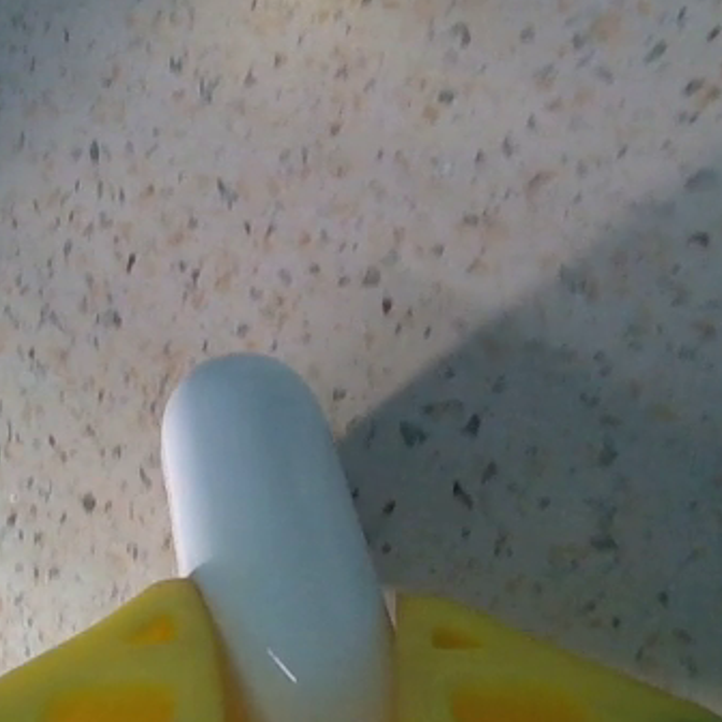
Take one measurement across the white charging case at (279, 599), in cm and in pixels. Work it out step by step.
Physical size ≈ 1.7 cm
Edges: (213, 615), (376, 576)
Apparent size = √((376 − 213)² + (615 − 576)²) = 168 px
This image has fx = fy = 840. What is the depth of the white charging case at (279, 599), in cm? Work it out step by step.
Distance from the camera = focal length × physical size ÷ apparent size = 840 × 1.7 ÷ 168 = 8.5 cm
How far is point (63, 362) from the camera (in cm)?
17.6
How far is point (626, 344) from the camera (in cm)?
11.5
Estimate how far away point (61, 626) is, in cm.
16.4
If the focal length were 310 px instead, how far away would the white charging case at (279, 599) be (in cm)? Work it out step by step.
Distance from the camera = focal length × physical size ÷ apparent size = 310 × 1.7 ÷ 168 = 3.1 cm
